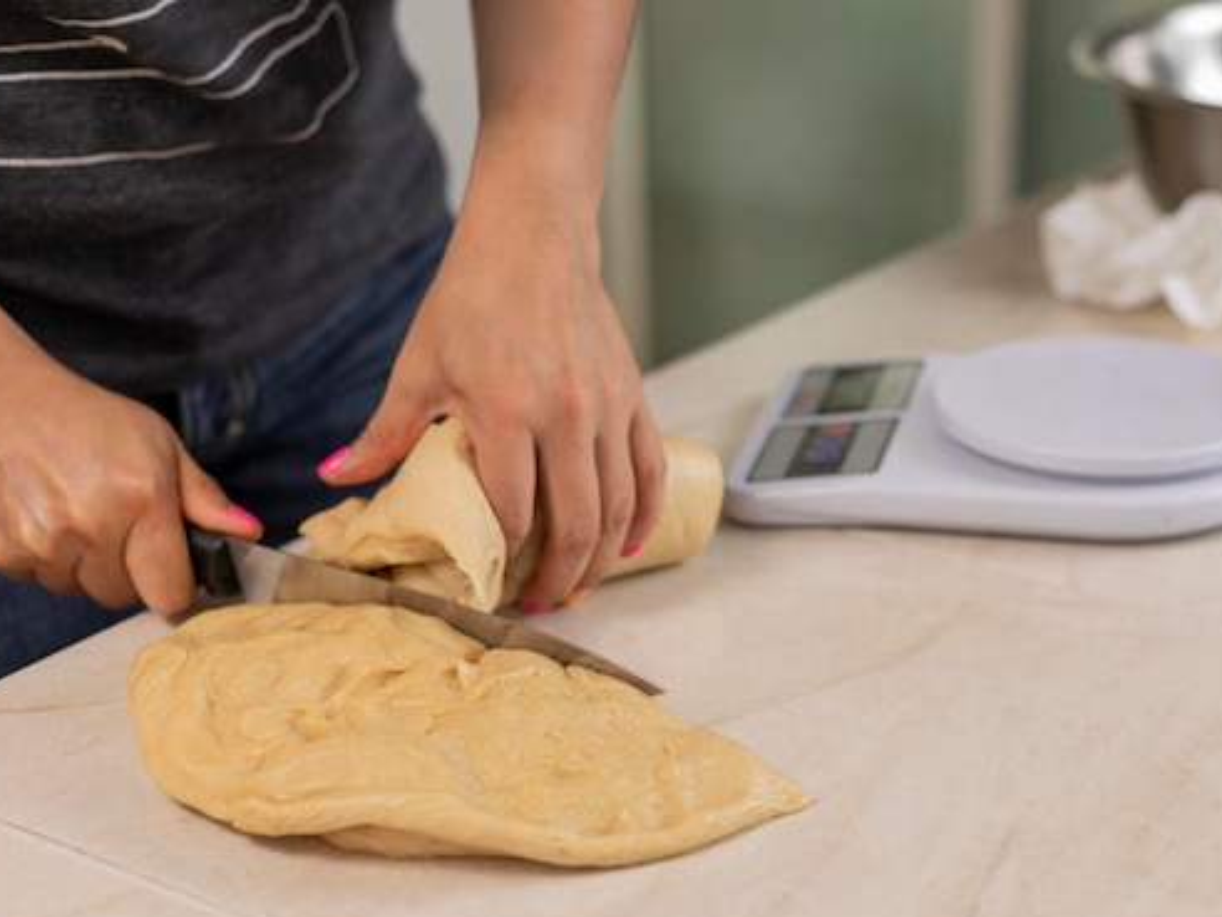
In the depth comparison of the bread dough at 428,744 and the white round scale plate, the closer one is the bread dough.
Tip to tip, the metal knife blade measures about 0.18 m.
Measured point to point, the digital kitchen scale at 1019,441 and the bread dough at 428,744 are 0.32 m apart.
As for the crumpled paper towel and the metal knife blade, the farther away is the crumpled paper towel.
